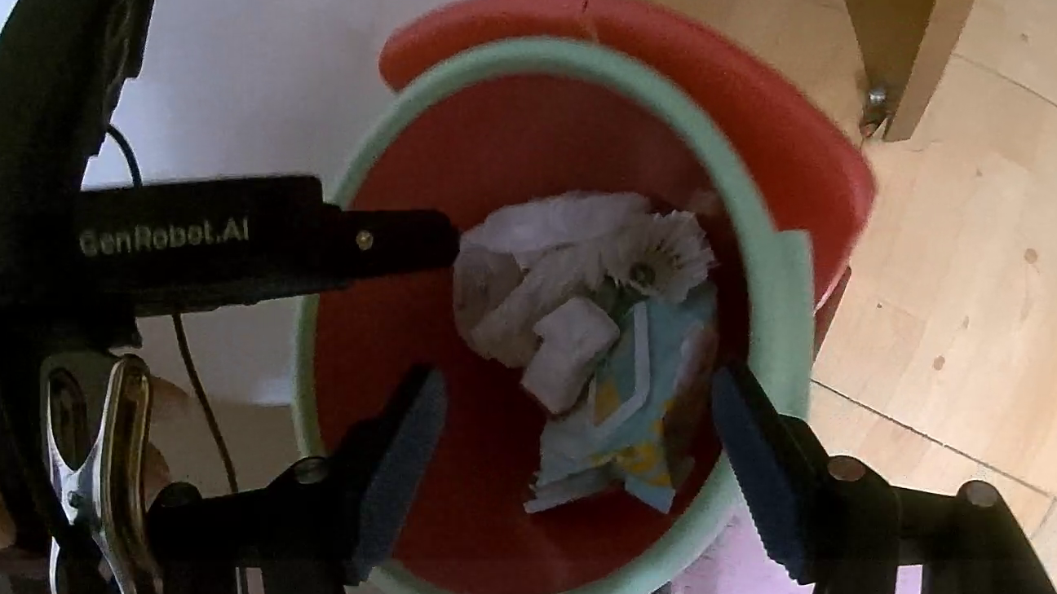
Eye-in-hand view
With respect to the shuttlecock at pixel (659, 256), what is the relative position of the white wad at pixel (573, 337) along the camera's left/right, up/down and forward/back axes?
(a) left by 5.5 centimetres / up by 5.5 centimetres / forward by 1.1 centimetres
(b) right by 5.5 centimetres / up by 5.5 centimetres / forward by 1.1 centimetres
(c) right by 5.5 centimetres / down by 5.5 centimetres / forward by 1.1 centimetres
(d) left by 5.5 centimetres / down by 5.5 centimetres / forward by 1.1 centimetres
d
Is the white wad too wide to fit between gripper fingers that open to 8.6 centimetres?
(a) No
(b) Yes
a
